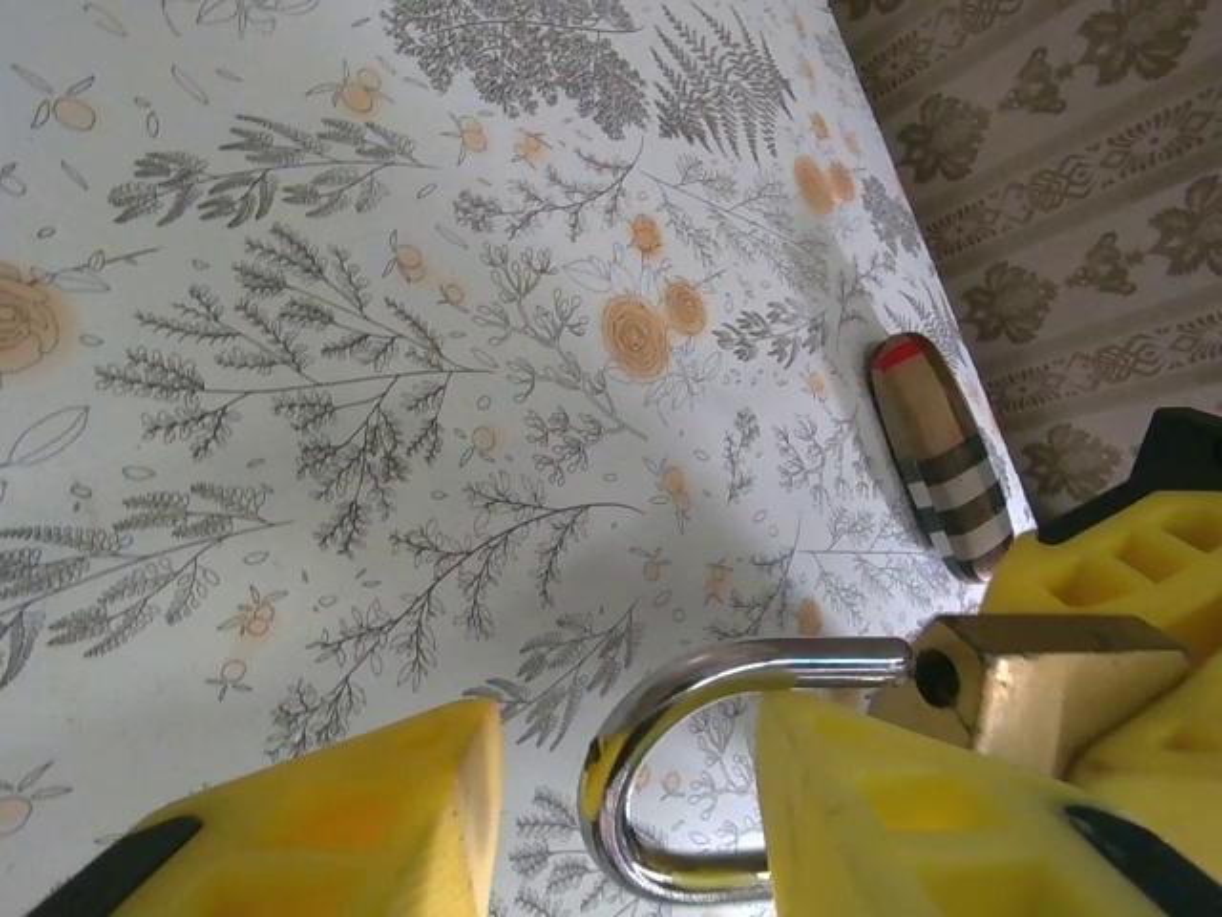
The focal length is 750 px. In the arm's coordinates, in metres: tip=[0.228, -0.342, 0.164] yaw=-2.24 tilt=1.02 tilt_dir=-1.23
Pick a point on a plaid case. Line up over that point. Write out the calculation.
Plaid case: pixel (940, 453)
Spot straight below the gripper: (631, 732)
Offset right in the picture ~ 0.345 m
Offset up in the picture ~ 0.153 m
Picture right, in the arm's axes = (cos(yaw), sin(yaw)) = (cos(-2.24), sin(-2.24)) = (-0.620, -0.784)
Picture up, in the arm's axes = (-sin(yaw), cos(yaw)) = (0.784, -0.620)
Move = offset right * picture right + offset up * picture up = 0.345 * (-0.620, -0.784) + 0.153 * (0.784, -0.620) = (-0.094, -0.365) m
New position = tip + move = (0.228, -0.342) + (-0.094, -0.365) = (0.134, -0.707) m
Length of the move = sqrt((-0.094)**2 + (-0.365)**2) = 0.377 m
Lined up already (within 0.02 m)? 0.377 >= 0.02, so no
